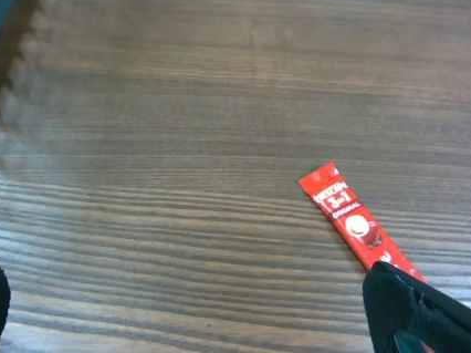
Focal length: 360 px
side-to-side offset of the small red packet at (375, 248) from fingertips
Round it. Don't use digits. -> Five inches to the right.
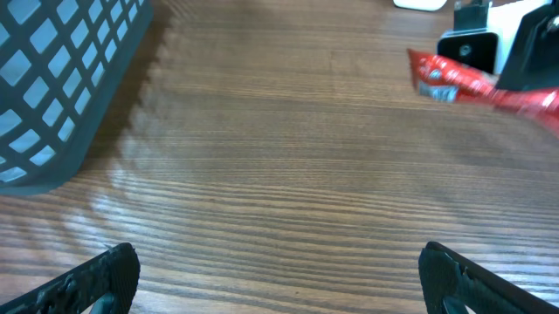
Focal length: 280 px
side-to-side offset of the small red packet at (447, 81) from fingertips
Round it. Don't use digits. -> Four inches to the right.
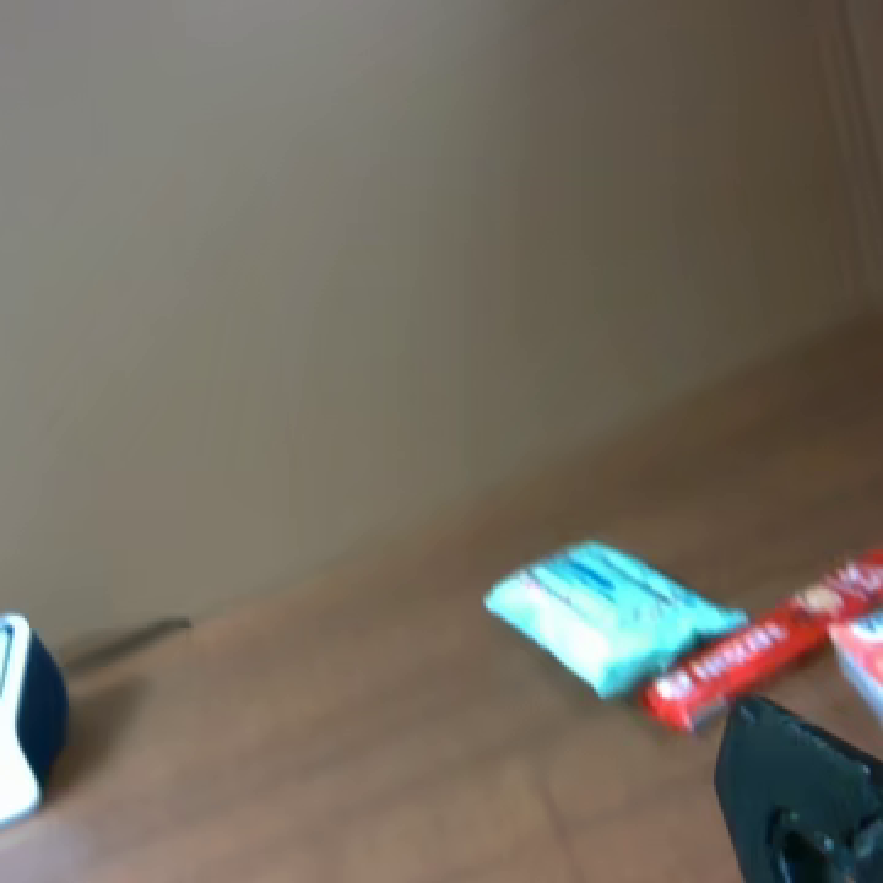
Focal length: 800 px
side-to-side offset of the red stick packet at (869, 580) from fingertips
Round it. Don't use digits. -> Ten inches to the right.
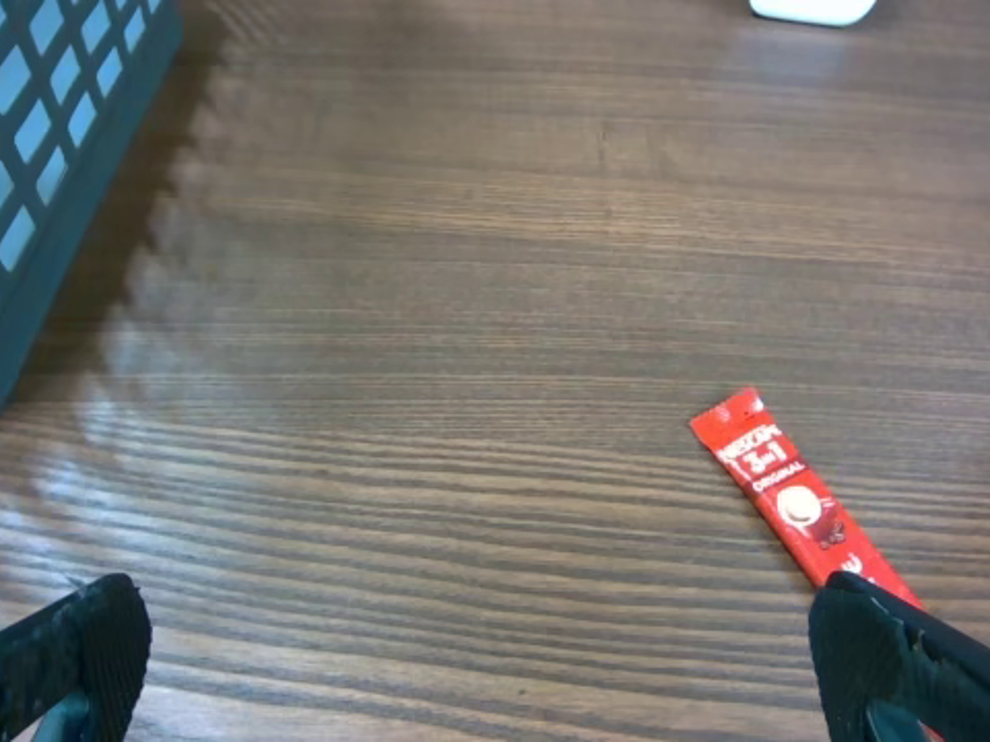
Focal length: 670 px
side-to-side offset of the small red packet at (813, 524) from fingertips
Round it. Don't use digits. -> Five inches to the right.
